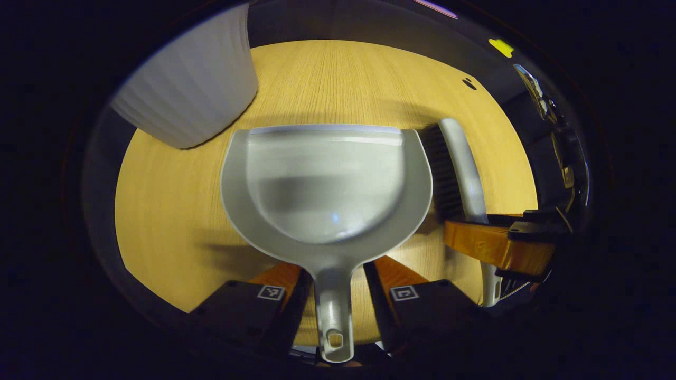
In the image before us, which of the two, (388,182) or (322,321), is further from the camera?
(388,182)

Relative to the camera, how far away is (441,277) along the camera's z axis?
14.1 centimetres

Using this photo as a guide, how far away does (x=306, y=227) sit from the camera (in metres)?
0.139

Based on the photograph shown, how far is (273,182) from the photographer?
14.2cm

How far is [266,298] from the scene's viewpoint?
64 millimetres

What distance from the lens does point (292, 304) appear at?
69 mm

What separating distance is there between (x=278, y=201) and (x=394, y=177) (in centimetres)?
10.9

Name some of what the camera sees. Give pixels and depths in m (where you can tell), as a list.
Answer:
- garbage bin (187, 89)
- dustpan (327, 179): 0.146 m
- wooden table (174, 211)

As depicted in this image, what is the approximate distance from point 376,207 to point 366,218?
0.050 ft

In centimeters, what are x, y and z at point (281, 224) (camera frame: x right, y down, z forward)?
(-4.9, 3.0, 13.8)

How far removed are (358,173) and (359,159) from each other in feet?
0.052

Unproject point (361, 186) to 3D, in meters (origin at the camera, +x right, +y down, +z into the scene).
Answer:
(0.021, -0.007, 0.148)

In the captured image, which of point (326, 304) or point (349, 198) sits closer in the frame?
point (326, 304)

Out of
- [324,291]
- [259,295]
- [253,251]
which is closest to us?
[259,295]

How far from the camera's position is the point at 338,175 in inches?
5.80

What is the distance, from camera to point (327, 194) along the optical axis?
14.5 centimetres

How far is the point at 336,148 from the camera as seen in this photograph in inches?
5.86

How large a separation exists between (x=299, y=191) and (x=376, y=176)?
71 millimetres
